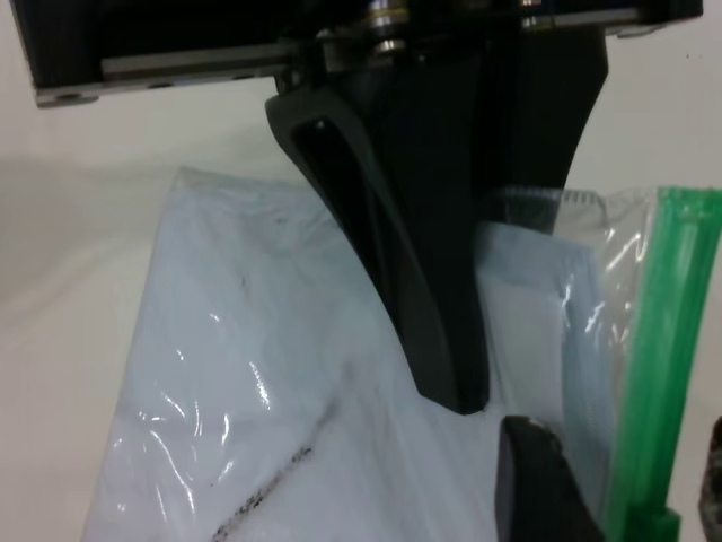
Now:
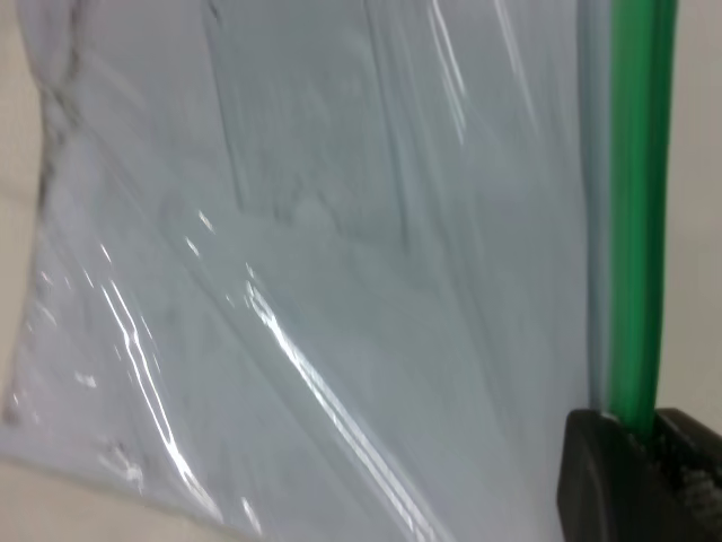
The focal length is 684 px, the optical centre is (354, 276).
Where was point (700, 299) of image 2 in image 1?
out of view
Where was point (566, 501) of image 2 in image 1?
on the gripper
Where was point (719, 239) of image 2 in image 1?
out of view
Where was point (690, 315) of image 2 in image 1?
out of view
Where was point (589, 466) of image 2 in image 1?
on the gripper
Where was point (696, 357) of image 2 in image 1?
out of view
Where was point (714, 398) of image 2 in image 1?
out of view
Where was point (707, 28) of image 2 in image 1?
out of view
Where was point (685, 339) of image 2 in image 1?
out of view
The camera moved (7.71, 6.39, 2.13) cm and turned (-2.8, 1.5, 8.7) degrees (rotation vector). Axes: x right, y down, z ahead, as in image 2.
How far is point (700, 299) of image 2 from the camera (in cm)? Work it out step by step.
In image 1: out of view, so can't triangulate
Depth by eye ≈ 22.6 cm
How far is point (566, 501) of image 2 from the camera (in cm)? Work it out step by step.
In image 1: it moves with the camera, so can't triangulate
Depth by eye ≈ 12.1 cm
